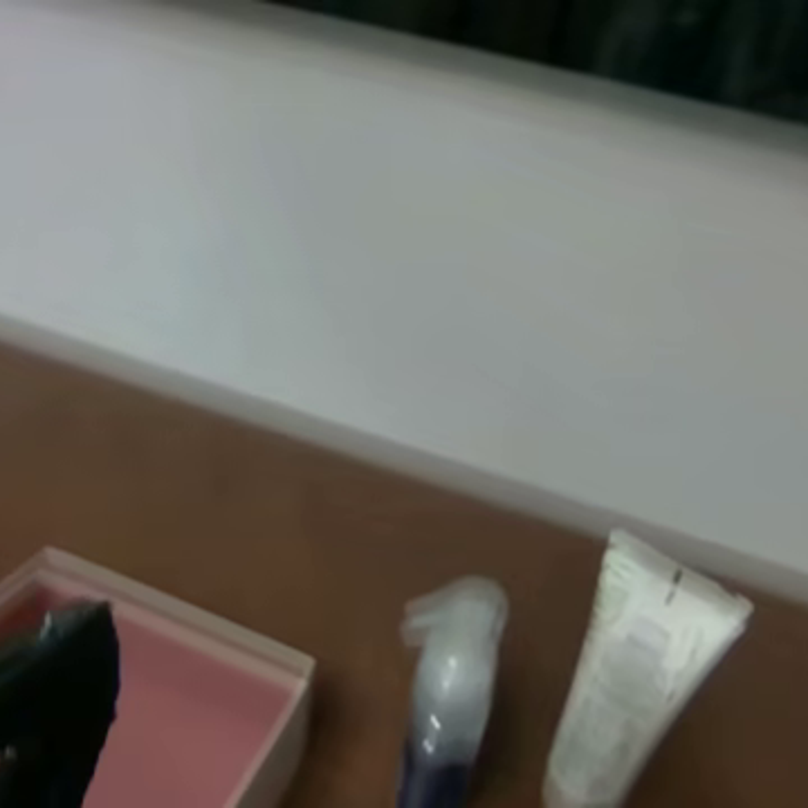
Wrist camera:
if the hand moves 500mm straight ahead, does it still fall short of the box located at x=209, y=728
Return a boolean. false
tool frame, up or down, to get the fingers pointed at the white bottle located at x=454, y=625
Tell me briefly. Move down.
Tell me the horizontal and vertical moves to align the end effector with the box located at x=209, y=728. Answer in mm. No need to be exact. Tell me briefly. Translate 163mm to the left and 316mm down.
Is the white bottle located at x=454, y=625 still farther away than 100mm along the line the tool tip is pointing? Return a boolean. true
